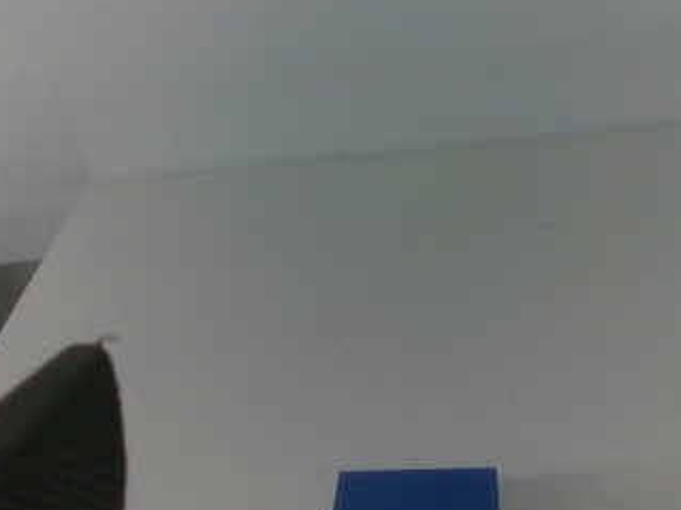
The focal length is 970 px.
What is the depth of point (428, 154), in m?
0.642
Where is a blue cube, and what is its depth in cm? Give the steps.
Position in the image: (400, 506)
Edges: (336, 504), (498, 504)
Span in pixels = 498 − 336 = 162 px
True span ≈ 4.9 cm
Depth = focal length × true span / span in pixels = 970 × 4.9 / 162 = 29.3 cm
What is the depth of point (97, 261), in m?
0.562
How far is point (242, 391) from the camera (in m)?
0.439
